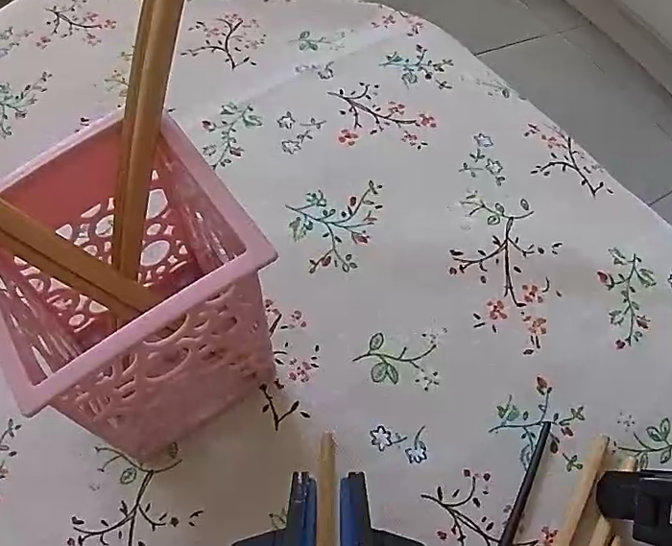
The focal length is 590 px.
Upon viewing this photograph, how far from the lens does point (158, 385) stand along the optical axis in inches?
6.93

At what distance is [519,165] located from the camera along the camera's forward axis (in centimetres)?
30.4

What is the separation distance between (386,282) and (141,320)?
14.1 centimetres

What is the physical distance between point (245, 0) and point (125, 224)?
251 millimetres

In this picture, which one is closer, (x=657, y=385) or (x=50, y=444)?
(x=50, y=444)

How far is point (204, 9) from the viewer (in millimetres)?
364

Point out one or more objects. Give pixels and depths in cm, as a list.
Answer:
- round floral tablecloth (429, 181): 29.5 cm
- grey tiled floor (576, 75): 74.2 cm

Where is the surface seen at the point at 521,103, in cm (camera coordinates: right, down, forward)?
(10.8, -10.2, 32.8)

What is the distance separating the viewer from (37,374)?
0.144 metres

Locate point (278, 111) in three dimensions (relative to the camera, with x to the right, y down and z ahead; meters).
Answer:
(-0.031, -0.089, 0.317)

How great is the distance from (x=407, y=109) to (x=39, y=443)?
0.252m

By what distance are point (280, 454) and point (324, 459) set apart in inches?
0.68

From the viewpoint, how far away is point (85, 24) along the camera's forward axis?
13.73 inches

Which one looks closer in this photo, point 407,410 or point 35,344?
point 35,344

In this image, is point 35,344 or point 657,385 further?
point 657,385

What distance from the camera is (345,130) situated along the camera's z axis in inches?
12.22

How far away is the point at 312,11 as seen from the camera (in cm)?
36.9

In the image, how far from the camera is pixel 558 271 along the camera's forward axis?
0.883ft
